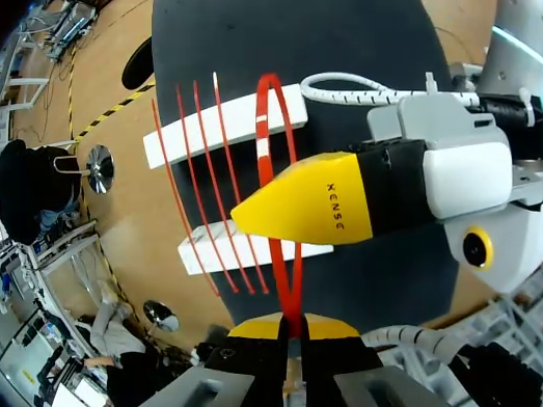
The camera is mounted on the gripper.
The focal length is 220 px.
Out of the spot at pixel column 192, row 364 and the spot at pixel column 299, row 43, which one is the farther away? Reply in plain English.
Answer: It would be the spot at pixel column 192, row 364.
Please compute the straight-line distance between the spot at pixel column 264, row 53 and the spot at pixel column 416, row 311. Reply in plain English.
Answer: I get 80.0 centimetres.
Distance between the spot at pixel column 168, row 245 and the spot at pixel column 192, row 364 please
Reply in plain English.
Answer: 142.2 centimetres or so.
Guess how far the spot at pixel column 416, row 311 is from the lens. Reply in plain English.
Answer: It's 50.4 centimetres away.
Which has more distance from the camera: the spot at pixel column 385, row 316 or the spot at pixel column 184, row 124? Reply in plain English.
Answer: The spot at pixel column 385, row 316 is farther.
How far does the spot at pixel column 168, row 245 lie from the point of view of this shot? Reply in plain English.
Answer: Close to 137.8 centimetres.
